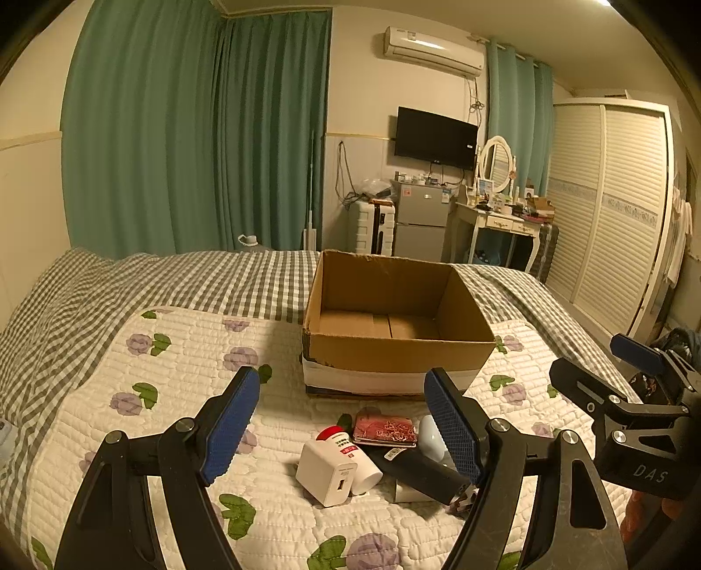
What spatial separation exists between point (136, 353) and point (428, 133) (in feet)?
7.425

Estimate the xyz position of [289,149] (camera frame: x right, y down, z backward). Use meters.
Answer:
(-0.411, -1.219, -1.917)

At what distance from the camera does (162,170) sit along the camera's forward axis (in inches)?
44.09

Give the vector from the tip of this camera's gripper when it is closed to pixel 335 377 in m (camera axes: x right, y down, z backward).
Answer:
(-0.005, 0.047, -0.147)

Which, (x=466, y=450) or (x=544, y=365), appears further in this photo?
(x=544, y=365)

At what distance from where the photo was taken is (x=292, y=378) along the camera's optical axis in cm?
33.1

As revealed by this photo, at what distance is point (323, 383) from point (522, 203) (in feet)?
8.046

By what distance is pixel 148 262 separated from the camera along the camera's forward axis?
56.0cm

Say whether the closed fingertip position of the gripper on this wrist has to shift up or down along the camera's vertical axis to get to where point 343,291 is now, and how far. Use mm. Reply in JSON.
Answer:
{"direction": "up", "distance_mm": 48}

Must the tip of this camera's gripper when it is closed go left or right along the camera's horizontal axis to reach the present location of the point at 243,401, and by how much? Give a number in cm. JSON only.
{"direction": "left", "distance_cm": 3.7}

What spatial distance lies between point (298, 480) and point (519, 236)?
2622 millimetres

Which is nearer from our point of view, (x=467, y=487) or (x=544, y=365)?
(x=467, y=487)

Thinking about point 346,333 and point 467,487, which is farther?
point 346,333

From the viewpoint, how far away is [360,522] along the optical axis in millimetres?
165

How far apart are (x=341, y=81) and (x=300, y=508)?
7.892 ft

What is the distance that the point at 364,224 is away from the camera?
1763 millimetres

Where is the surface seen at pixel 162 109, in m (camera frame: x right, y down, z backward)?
(-0.961, -1.025, -0.937)

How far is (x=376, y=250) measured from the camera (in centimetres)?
185.5

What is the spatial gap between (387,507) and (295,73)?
249.0 cm

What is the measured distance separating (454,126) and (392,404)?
7.471ft

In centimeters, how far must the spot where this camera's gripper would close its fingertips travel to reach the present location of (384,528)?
15.9

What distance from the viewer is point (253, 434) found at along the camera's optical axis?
0.815ft

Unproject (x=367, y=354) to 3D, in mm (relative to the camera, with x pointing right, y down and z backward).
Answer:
(26, 53, -257)

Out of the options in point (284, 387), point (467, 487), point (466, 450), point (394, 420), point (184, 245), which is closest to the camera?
point (466, 450)

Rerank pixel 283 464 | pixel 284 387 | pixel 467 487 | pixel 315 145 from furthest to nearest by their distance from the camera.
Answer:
pixel 315 145 > pixel 284 387 > pixel 283 464 > pixel 467 487

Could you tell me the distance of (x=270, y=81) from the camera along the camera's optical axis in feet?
5.248

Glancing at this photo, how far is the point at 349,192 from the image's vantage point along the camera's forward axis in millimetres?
2058
